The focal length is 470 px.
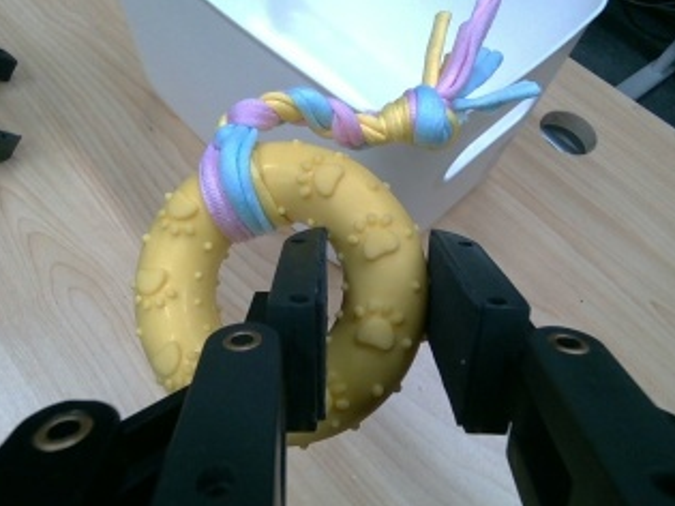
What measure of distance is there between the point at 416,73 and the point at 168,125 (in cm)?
19.8

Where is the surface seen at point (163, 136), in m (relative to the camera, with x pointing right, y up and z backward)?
(-0.130, 0.088, -0.349)

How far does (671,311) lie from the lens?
31.9 centimetres

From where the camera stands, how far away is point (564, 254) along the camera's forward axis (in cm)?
33.3

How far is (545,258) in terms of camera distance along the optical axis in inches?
12.98

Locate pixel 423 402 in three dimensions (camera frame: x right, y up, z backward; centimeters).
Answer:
(5.0, -8.8, -27.4)

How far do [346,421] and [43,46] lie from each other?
0.430m

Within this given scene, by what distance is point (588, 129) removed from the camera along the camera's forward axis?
1.315ft

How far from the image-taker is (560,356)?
66 millimetres

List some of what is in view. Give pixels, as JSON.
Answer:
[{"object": "braided rope", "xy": [350, 125]}, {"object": "yellow ring toy", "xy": [378, 279]}]

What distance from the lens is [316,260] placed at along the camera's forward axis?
0.088m

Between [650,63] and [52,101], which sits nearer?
[52,101]

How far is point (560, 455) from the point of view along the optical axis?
58 mm

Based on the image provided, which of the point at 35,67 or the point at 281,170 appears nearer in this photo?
the point at 281,170

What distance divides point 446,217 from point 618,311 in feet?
0.434

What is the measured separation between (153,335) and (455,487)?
21.8cm

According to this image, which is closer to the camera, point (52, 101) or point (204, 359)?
point (204, 359)

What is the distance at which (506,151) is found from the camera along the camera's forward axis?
1.229 feet
